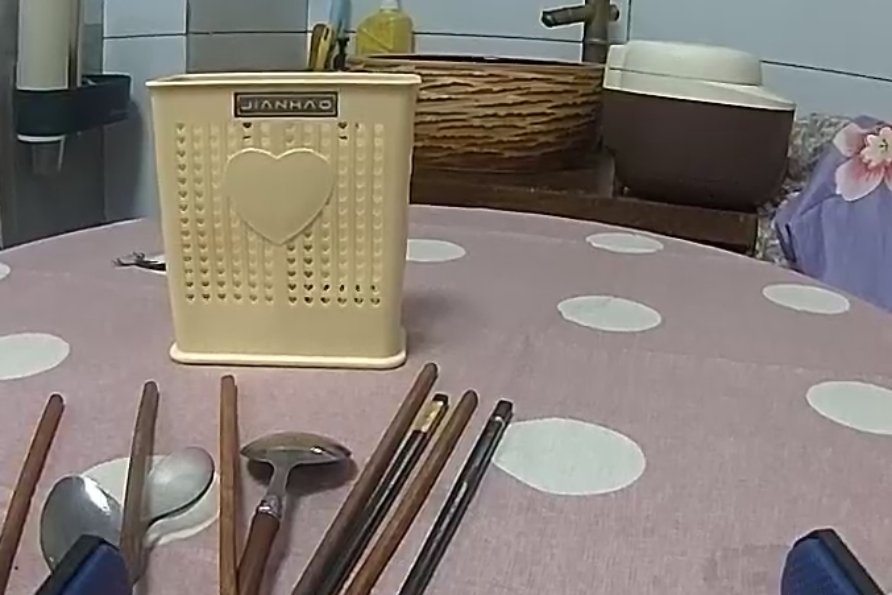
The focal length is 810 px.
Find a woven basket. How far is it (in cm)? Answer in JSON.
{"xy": [485, 114], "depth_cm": 98.2}
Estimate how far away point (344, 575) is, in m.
0.265
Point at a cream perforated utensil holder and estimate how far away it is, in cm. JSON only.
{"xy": [279, 173], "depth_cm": 39.7}
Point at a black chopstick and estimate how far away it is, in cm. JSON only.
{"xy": [500, 417], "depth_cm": 37.8}
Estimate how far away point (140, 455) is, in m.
0.317
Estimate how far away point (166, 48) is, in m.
1.087
